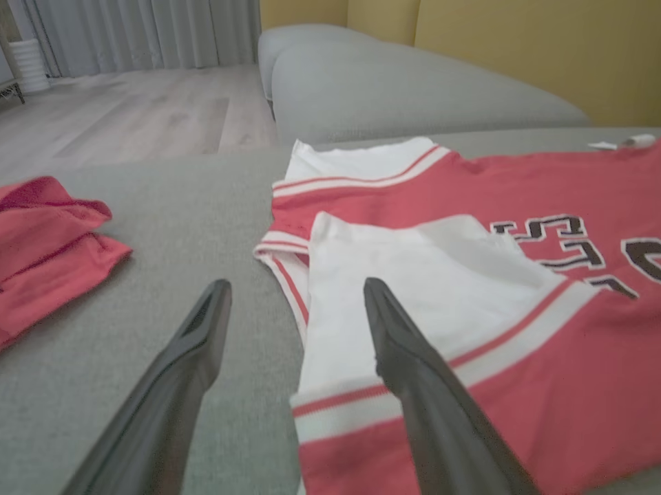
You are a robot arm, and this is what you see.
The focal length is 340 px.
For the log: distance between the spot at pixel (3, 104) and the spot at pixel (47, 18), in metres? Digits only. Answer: 1.124
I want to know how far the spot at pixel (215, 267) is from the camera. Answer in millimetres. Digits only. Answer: 197
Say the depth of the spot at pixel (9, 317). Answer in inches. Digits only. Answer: 5.7
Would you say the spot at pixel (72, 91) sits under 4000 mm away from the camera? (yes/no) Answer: yes
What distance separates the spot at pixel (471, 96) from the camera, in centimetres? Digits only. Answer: 65.5
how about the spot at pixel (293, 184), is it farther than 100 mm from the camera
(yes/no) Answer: yes
